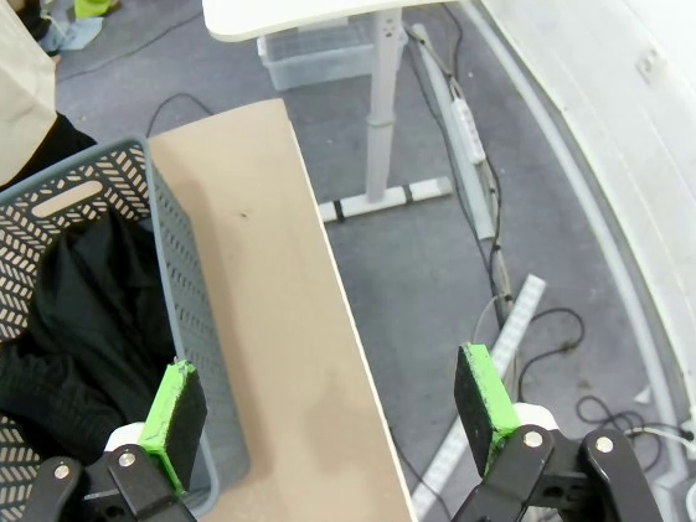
is point column 614, row 117 behind point column 46, row 65 depth-wise -> Yes.
Please report the distance between the lens and point column 463, row 236. -> It's 1.39 metres away.
Point column 318, row 168 vs point column 663, row 285: is the first one nearer the camera? -> No.
Give me the depth of point column 560, row 200. -> It's 1.42 metres away.
Distance of point column 366, row 45 from the lens? -> Point column 366, row 45 sits about 1.61 metres away.
What's the spatial distance between point column 560, row 200 and point column 46, row 65? -> Roughly 1.50 metres in a straight line.
